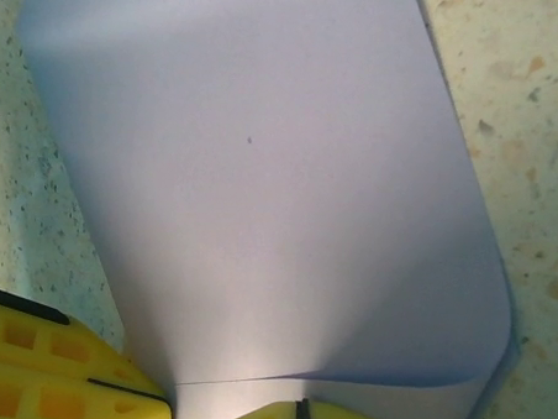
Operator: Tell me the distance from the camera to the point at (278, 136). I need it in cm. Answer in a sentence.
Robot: Its depth is about 9.2 cm.
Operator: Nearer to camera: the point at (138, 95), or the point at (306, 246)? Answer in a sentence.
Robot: The point at (306, 246) sits closer.
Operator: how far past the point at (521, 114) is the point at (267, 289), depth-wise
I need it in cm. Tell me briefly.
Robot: 3.3 cm behind.
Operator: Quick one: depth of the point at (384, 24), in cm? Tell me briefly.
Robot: Depth: 7.7 cm.
